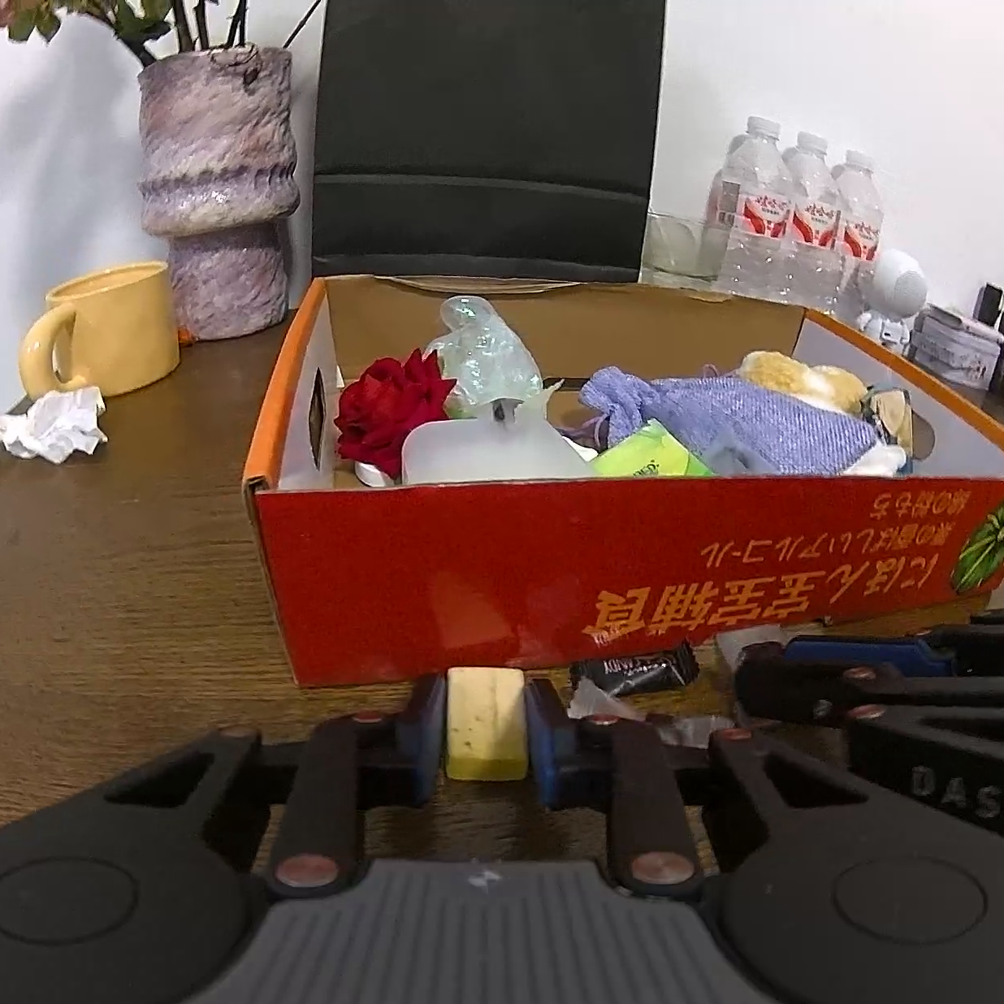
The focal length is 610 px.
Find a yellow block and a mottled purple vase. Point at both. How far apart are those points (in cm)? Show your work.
Yellow block: pixel (487, 698), depth ≈ 14.3 cm
Mottled purple vase: pixel (216, 111), depth ≈ 32.3 cm
Gap in the image plane ≈ 39.9 cm
Depth gap = 32.3 - 14.3 = 18.0 cm
Straight-line distance = sqrt(gap in the image plane^2 + depth gap^2) = sqrt(39.9^2 + 18.0^2) = 43.8 cm
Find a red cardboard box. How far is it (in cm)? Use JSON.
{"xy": [388, 584], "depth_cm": 15.2}
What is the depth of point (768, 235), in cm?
48.4
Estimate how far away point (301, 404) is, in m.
0.20
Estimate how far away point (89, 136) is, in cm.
39.4
